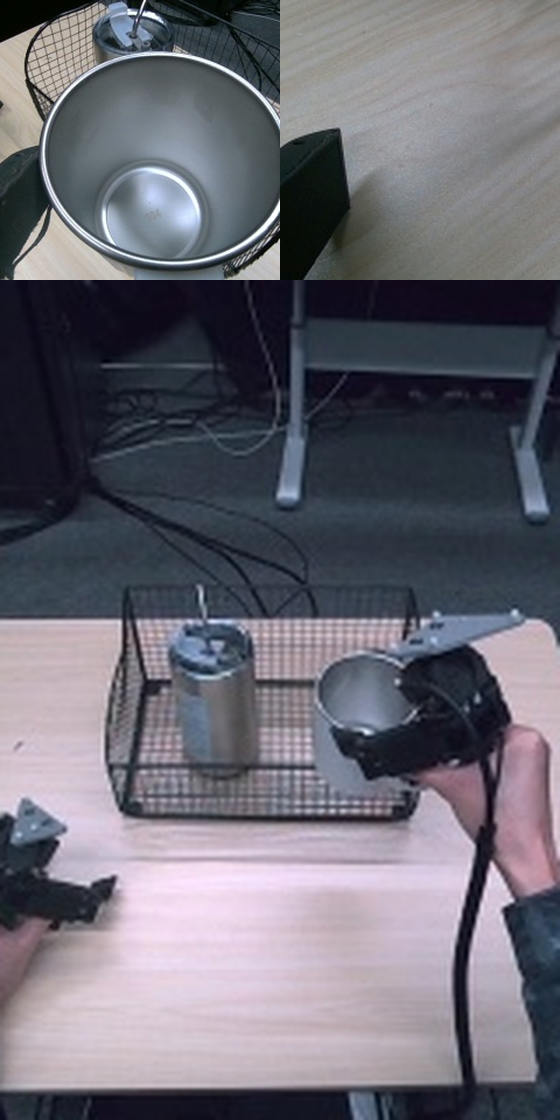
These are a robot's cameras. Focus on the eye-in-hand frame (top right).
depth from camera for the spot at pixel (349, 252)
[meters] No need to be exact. About 0.10 meters from the camera.
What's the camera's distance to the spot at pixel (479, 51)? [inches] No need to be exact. The camera is 5 inches from the spot at pixel (479, 51).
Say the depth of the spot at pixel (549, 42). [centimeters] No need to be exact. It's 12 centimeters away.
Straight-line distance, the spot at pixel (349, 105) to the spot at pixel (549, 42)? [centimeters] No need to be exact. 7 centimeters
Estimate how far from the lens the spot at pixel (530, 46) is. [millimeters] About 116 millimeters.
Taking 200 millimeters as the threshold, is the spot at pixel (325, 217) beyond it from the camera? No.
